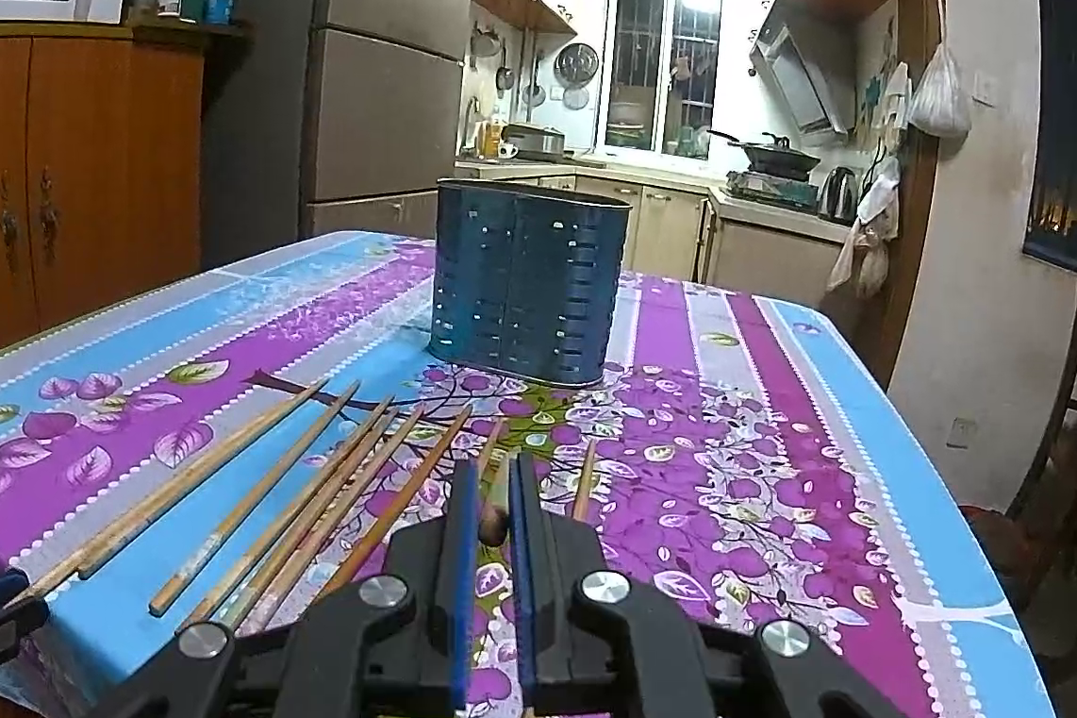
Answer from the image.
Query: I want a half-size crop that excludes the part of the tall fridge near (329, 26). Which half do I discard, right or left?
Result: left
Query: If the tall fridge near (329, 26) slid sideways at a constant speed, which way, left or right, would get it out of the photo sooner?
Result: left
